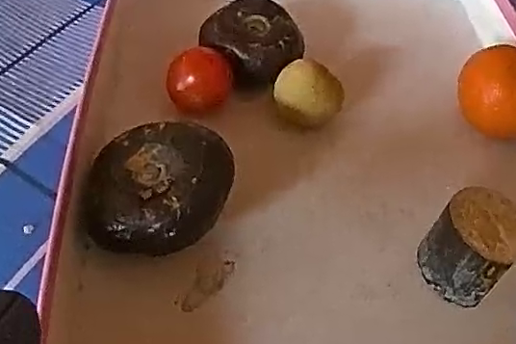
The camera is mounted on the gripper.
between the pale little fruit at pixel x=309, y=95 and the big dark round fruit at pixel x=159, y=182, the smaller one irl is the pale little fruit.
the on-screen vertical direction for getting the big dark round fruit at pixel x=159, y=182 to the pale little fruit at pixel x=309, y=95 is up
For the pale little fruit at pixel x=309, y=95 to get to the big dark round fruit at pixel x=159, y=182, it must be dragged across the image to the left.
